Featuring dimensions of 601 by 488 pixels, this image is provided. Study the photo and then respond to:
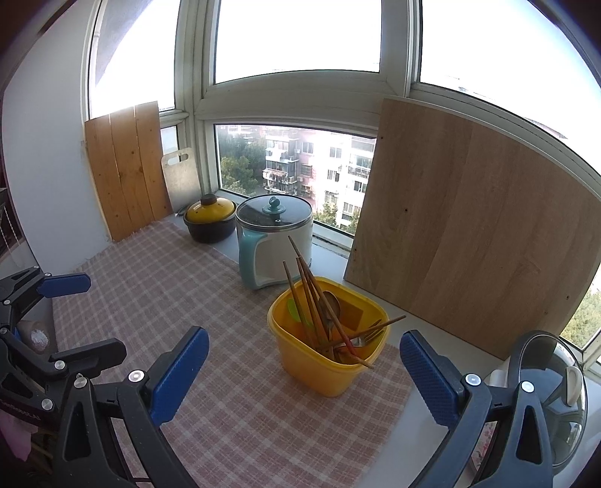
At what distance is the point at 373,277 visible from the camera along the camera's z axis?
1.613 ft

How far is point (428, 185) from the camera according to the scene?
1.159 ft

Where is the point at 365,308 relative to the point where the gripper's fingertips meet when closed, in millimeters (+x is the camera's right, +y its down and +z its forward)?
(87, 29, 181)

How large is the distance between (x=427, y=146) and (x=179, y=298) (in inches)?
23.15

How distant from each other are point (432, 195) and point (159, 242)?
2.416ft

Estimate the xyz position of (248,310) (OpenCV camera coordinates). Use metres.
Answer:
(-0.109, 0.100, 0.455)

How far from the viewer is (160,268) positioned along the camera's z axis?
0.54m

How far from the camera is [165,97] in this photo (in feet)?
1.94

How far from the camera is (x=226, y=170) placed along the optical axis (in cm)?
83.1

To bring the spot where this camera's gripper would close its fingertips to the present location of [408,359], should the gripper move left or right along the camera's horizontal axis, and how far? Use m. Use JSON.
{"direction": "right", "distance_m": 0.052}

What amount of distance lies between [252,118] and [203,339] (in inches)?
26.19

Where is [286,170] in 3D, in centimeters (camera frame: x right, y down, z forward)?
(-5.0, -27.9, 66.9)

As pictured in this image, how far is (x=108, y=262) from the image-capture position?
1.775 feet

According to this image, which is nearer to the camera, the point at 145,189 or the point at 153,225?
the point at 145,189

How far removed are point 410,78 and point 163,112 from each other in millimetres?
800

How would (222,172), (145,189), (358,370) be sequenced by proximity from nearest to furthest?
(358,370) → (145,189) → (222,172)

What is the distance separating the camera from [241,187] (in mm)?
830

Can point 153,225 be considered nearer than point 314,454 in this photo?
No

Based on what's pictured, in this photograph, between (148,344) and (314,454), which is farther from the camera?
(148,344)

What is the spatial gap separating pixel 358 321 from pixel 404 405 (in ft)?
0.57

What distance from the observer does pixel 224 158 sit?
0.80 meters

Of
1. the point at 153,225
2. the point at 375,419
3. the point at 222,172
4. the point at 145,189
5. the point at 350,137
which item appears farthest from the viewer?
the point at 222,172

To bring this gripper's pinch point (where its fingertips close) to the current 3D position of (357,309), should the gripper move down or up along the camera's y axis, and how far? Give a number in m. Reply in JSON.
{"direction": "down", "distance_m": 0.032}

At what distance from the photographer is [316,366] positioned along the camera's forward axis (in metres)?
0.25

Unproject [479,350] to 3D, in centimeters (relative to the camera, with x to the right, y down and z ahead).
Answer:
(39.2, 19.8, 37.0)

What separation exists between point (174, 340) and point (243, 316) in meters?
0.15

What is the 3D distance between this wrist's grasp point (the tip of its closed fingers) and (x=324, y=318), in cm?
20.6
